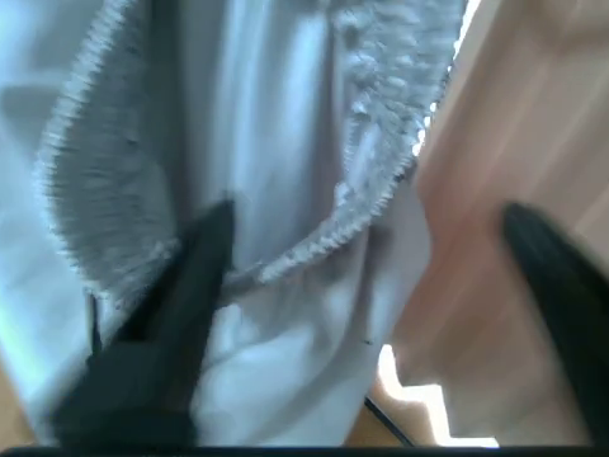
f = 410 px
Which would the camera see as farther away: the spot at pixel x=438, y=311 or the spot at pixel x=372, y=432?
The spot at pixel x=372, y=432.
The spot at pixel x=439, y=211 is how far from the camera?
About 71.3 cm.
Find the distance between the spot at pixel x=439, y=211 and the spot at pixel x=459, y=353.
About 38.7 cm.
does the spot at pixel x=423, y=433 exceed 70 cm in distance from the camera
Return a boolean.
True
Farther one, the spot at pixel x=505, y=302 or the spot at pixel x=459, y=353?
The spot at pixel x=459, y=353.
